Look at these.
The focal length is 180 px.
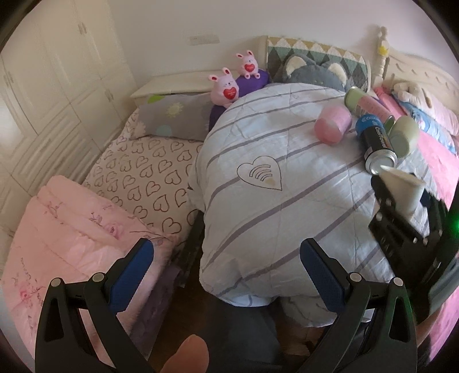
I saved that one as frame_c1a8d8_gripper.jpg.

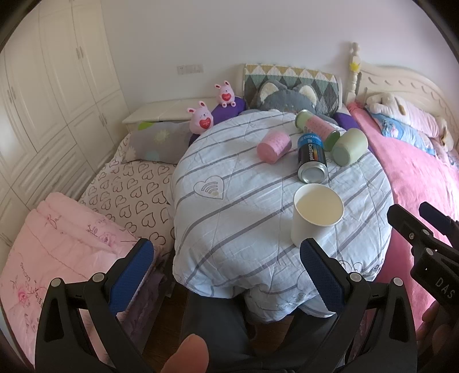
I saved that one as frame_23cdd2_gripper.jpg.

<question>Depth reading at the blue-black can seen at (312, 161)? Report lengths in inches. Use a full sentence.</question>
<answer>Measured from the camera, the blue-black can seen at (312, 161) is 12.1 inches away.</answer>
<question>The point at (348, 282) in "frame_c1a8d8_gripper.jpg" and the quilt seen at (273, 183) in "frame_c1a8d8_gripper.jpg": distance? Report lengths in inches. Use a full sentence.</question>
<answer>From the point at (348, 282) in "frame_c1a8d8_gripper.jpg" to the quilt seen at (273, 183) in "frame_c1a8d8_gripper.jpg" it is 7.3 inches.</answer>
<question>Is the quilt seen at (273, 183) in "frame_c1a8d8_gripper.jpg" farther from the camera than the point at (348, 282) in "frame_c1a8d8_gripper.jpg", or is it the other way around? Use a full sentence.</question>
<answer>Of the two, the quilt seen at (273, 183) in "frame_c1a8d8_gripper.jpg" and the point at (348, 282) in "frame_c1a8d8_gripper.jpg", the farther is the quilt seen at (273, 183) in "frame_c1a8d8_gripper.jpg".</answer>
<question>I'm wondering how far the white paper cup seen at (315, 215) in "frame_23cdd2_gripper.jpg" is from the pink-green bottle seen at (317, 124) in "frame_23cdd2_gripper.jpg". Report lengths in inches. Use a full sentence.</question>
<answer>The distance from the pink-green bottle seen at (317, 124) in "frame_23cdd2_gripper.jpg" to the white paper cup seen at (315, 215) in "frame_23cdd2_gripper.jpg" is 12.4 inches.</answer>
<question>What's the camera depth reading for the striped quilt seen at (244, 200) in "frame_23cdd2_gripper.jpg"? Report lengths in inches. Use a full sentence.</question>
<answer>The estimated depth of the striped quilt seen at (244, 200) in "frame_23cdd2_gripper.jpg" from the camera is 13.0 inches.</answer>
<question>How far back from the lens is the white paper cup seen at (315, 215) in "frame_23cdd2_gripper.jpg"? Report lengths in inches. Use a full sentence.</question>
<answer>The white paper cup seen at (315, 215) in "frame_23cdd2_gripper.jpg" is at a depth of 8.1 inches.</answer>
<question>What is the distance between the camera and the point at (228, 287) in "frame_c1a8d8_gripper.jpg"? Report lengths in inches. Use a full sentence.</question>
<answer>The distance from the camera to the point at (228, 287) in "frame_c1a8d8_gripper.jpg" comes out to 10.1 inches.</answer>
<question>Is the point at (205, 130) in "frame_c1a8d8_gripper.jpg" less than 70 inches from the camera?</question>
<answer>Yep</answer>
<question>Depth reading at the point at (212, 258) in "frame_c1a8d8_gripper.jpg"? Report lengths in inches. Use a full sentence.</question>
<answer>From the lens, the point at (212, 258) in "frame_c1a8d8_gripper.jpg" is about 10.4 inches away.</answer>
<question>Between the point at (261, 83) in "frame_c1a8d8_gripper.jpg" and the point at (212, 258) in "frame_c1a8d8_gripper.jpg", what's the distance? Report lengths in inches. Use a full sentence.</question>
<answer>The point at (261, 83) in "frame_c1a8d8_gripper.jpg" and the point at (212, 258) in "frame_c1a8d8_gripper.jpg" sit about 34.7 inches from each other.</answer>
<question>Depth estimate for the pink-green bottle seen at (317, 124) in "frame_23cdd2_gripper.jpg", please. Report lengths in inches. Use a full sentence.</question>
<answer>The distance between the lens and the pink-green bottle seen at (317, 124) in "frame_23cdd2_gripper.jpg" is 16.0 inches.</answer>
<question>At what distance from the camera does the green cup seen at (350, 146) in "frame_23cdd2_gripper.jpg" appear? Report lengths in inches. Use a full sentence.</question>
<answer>In camera coordinates, the green cup seen at (350, 146) in "frame_23cdd2_gripper.jpg" has a depth of 13.2 inches.</answer>
